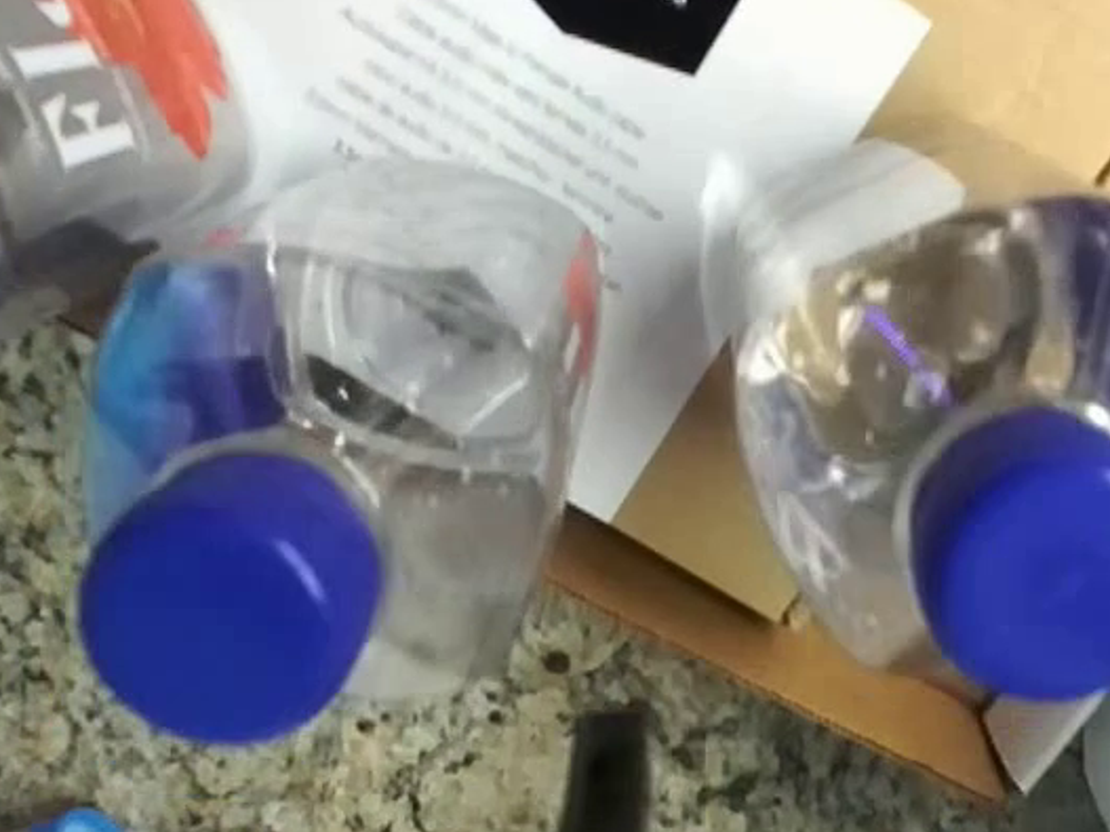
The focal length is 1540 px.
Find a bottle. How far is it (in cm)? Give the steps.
Position in the image: (344, 361)
Edges: (91, 425), (566, 480)
Apparent size = √((566 − 91)² + (480 − 425)²) = 478 px
True size ≈ 6.7 cm
Distance from the camera = focal length × true size ÷ apparent size = 1540 × 6.7 ÷ 478 = 21.6 cm
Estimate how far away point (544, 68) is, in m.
0.32
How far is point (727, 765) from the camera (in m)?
0.42
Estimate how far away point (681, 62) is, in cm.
31.6
